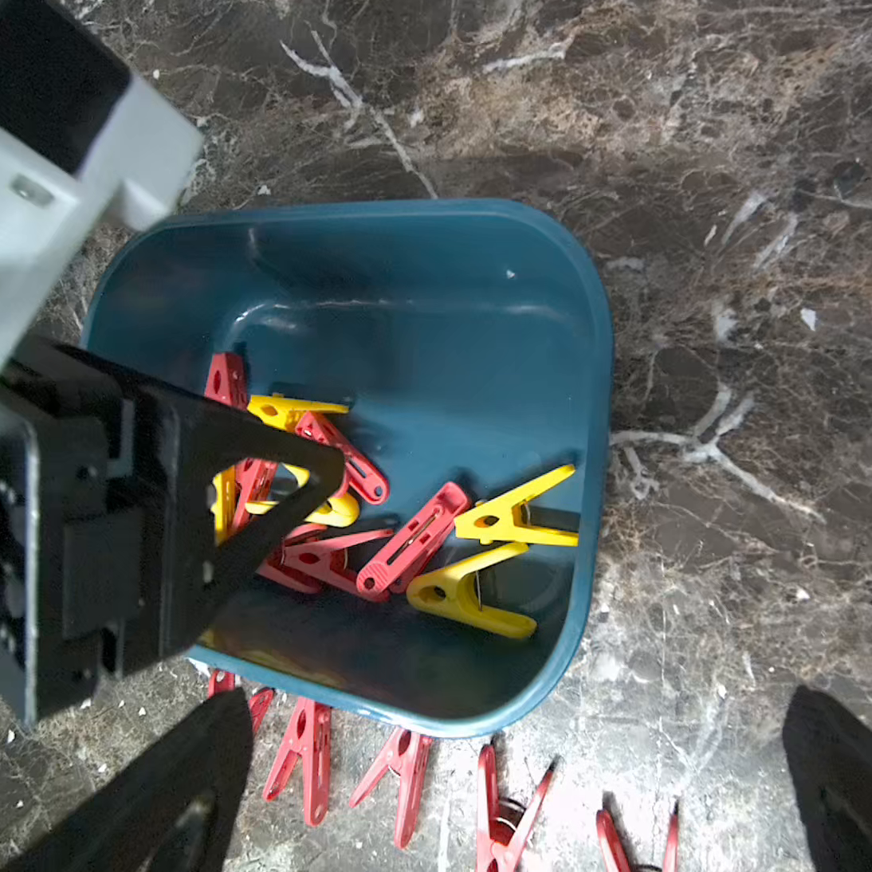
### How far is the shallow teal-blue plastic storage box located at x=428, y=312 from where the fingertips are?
approx. 7.6 inches

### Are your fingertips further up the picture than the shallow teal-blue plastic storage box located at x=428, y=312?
no

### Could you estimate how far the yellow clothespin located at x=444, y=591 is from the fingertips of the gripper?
approx. 5.5 inches

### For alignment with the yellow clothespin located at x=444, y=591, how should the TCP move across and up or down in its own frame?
left by 1.2 inches, down by 3.2 inches

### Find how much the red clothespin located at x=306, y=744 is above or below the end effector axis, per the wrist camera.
down by 5.9 inches

